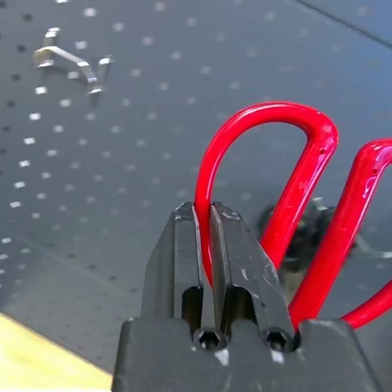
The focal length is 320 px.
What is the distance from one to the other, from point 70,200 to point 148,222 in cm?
7.7

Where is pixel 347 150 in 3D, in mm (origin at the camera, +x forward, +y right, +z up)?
(237, 109, 34)

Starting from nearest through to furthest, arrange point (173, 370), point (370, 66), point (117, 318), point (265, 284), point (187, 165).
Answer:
1. point (173, 370)
2. point (265, 284)
3. point (370, 66)
4. point (187, 165)
5. point (117, 318)

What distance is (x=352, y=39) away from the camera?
0.21 m

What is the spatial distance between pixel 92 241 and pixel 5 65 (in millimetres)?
171

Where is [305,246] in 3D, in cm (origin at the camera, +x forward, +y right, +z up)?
(23.3, 7.8, -3.6)

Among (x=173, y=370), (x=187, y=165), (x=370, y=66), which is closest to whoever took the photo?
(x=173, y=370)

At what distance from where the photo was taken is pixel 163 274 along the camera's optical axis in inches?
3.24

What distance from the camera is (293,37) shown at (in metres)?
0.22

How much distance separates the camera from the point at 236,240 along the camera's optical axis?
0.10 meters

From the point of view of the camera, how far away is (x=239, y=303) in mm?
78

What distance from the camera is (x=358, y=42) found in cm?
21.1

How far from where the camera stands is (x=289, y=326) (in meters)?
0.07

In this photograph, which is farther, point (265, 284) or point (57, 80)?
point (57, 80)

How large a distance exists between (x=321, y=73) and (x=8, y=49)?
24.1 centimetres

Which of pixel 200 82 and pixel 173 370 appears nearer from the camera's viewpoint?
pixel 173 370

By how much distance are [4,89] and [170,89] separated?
14.6cm

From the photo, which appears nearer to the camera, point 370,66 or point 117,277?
point 370,66

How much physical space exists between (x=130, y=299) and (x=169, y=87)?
0.21 m

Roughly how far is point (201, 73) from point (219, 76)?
0.01m

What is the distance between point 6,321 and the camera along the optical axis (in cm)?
36.9

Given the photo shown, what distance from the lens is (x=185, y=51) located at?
22.9 cm

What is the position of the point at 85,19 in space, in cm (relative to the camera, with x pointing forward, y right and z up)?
(23.1, -8.2, 13.0)
